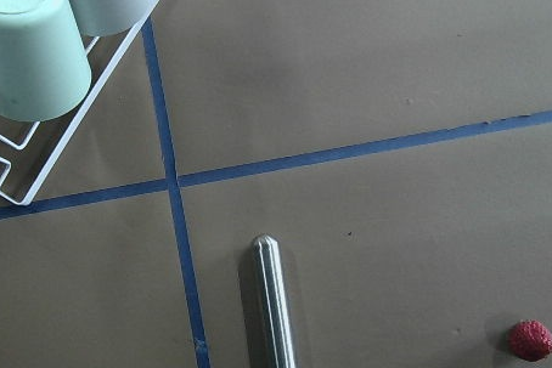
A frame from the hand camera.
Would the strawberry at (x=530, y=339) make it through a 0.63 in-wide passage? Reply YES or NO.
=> NO
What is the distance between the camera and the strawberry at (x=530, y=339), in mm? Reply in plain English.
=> The distance between the lens and the strawberry at (x=530, y=339) is 425 mm.
